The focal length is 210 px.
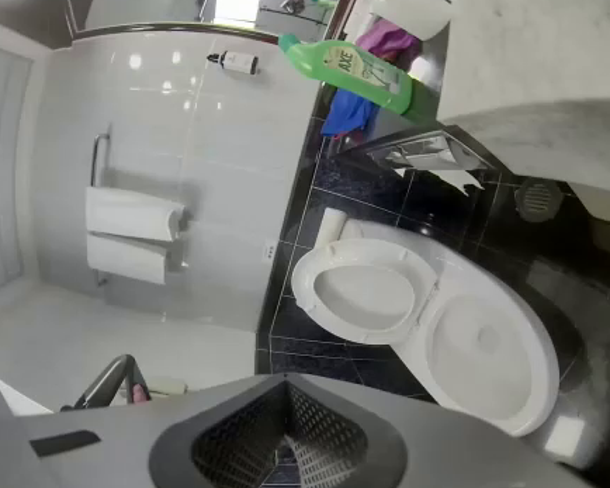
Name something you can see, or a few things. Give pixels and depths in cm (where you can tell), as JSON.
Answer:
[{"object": "green bottle", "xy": [347, 69], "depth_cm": 28.6}, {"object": "toilet", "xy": [489, 352]}]

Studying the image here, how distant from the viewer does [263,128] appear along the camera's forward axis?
0.694m

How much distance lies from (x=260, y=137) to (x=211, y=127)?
17.7 cm

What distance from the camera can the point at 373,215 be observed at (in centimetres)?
85.6

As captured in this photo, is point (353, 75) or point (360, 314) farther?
point (360, 314)

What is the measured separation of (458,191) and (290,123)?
2.670ft

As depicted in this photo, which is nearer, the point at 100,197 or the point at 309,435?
the point at 309,435

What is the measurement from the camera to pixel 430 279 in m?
0.614

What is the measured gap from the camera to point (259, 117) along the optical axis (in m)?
0.680

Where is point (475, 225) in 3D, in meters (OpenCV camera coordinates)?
(0.880, -0.108, 0.954)

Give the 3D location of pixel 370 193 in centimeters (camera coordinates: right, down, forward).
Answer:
(25.9, -20.1, 82.6)

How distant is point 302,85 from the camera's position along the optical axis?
2.200 feet

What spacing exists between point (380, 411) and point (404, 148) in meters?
0.500

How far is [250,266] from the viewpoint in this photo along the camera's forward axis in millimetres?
829

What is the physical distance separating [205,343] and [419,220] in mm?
1056

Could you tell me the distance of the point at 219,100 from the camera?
63.7cm

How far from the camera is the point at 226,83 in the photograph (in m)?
0.624

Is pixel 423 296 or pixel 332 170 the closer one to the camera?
pixel 423 296
